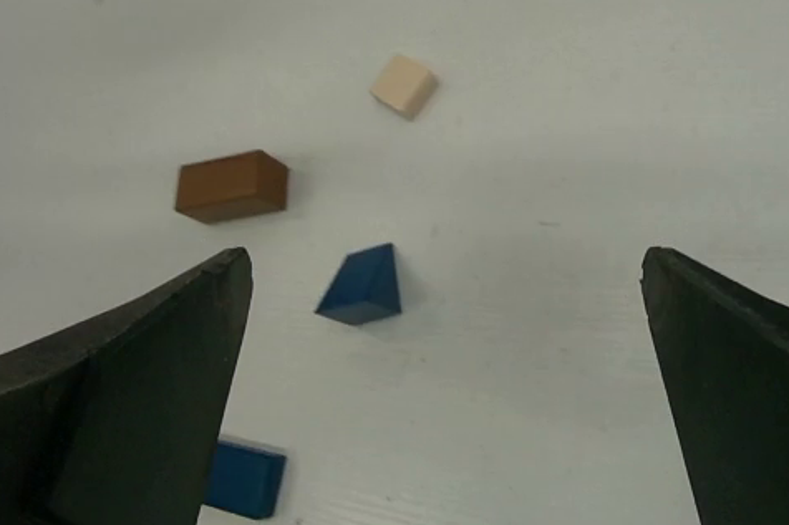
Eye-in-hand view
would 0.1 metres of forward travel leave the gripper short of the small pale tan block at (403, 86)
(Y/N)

Y.

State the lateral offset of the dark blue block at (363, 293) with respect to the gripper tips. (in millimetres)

Left: 44 millimetres.

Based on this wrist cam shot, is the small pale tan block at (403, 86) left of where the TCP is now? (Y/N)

Y.

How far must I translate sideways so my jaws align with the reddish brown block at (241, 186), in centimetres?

Left: 12.2 centimetres.

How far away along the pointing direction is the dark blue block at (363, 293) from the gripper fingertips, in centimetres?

7.7 centimetres.

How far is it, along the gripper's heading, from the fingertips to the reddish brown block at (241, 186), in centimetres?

15.2 centimetres.

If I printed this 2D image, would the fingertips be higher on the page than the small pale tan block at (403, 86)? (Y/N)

N.

